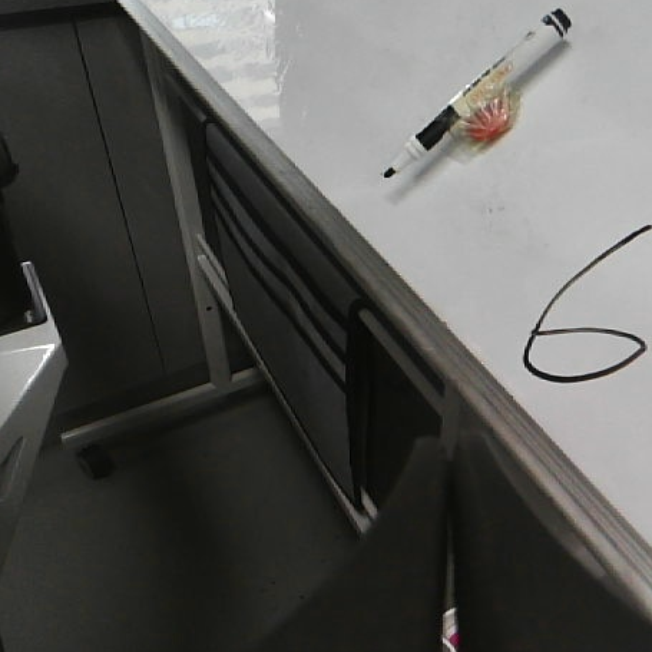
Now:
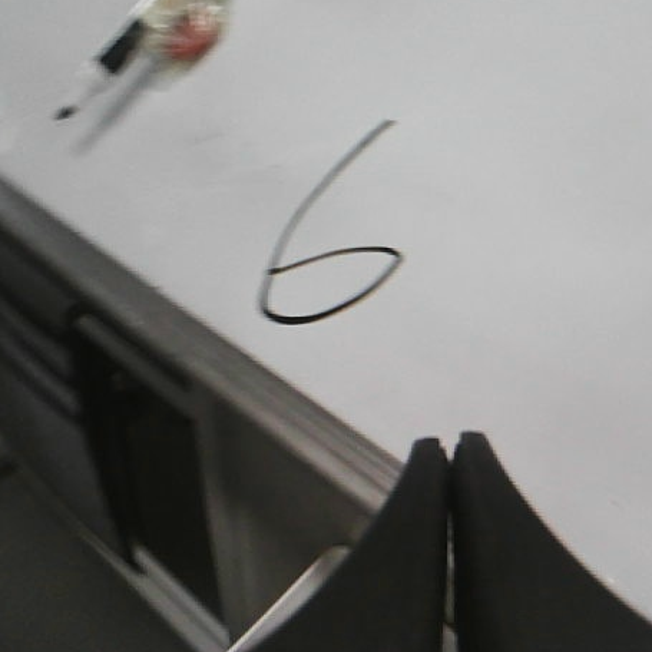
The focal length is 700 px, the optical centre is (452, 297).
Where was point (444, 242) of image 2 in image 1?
out of view
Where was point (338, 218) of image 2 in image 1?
[595, 300]
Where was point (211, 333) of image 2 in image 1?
[483, 372]
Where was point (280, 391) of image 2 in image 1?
[532, 433]
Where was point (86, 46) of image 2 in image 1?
[407, 114]
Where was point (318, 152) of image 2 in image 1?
[585, 240]
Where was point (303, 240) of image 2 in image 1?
[564, 312]
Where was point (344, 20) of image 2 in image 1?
[622, 127]
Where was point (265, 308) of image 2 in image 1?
[526, 361]
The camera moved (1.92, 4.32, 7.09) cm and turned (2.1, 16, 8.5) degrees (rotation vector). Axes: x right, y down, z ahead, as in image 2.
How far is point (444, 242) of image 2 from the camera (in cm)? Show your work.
Match in image 1: out of view, so can't triangulate
Depth ~ 26.4 cm
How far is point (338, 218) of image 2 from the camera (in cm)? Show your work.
Match in image 1: (595, 300)
Lens distortion: small
With the camera's turn undone = (595, 300) rotated by (-2.1, -16, -8.5) degrees = (399, 319)
Shift in y = 319 - 218 = 101 px
Pixels from centre = 319 - 297 = 22 px
Depth = (focal length * move down - pixels from centre * move ahead) / shift = (700 * 4.32 - 22 * 7.09) / 101 = (3024 - 155.98) / 101 = 2868.02 / 101 = 28.4 cm
